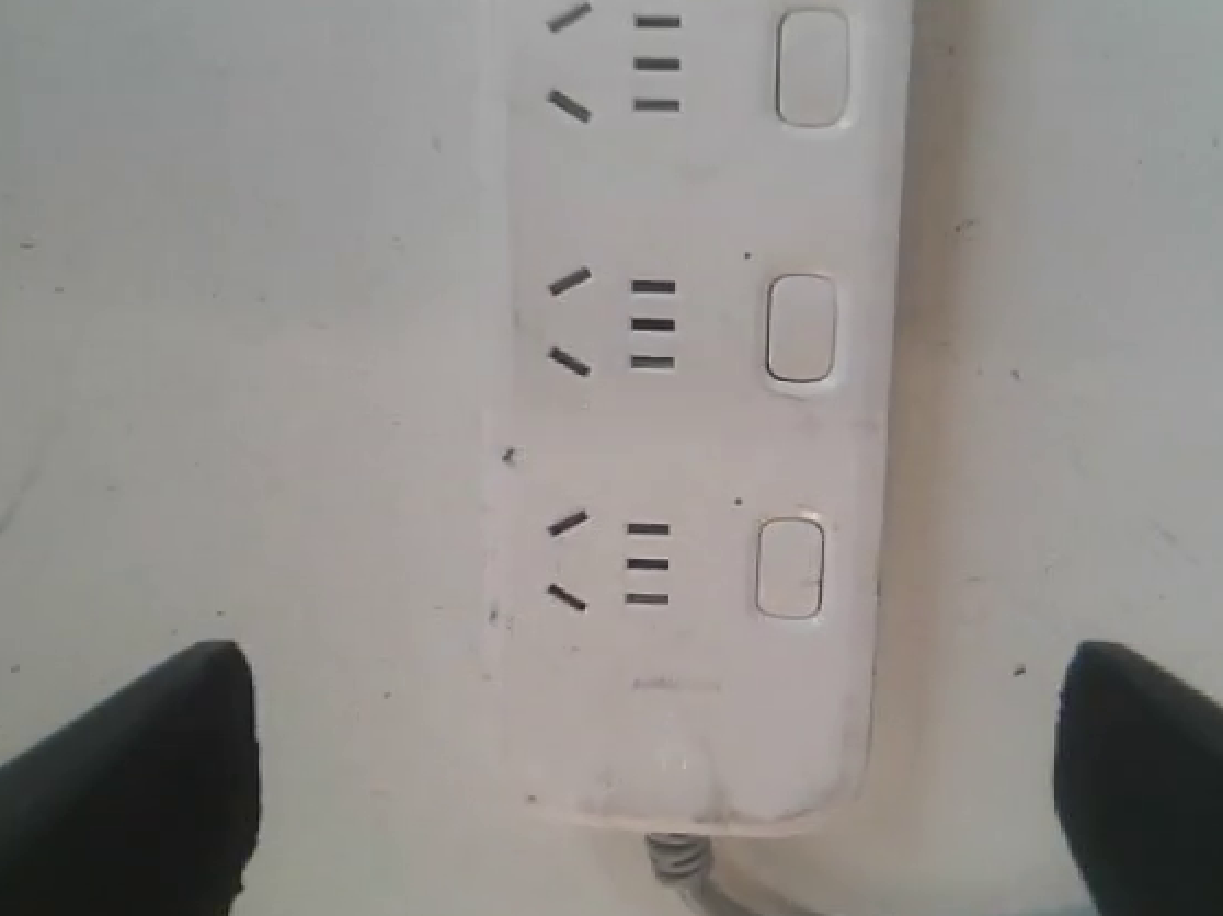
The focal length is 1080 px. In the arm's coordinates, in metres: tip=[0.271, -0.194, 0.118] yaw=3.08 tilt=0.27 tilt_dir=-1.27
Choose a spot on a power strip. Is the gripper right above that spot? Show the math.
Power strip: pixel (695, 680)
Where the gripper would land: (694, 577)
Gap right in the picture ~ 0.000 m
Gap up in the picture ~ -0.018 m
Picture right, in the arm's axes = (cos(yaw), sin(yaw)) = (cos(3.08), sin(3.08)) = (-0.998, 0.062)
Picture up, in the arm's axes = (-sin(yaw), cos(yaw)) = (-0.062, -0.998)
Move = gap right * picture right + gap up * picture up = 0.000 * (-0.998, 0.062) + (-0.018) * (-0.062, -0.998) = (0.001, 0.018) m
New position = tip + move = (0.271, -0.194) + (0.001, 0.018) = (0.272, -0.176) m
Length of the move = sqrt(0.001**2 + 0.018**2) = 0.018 m
Lined up (within 0.02 m)? 0.018 < 0.02, so yes
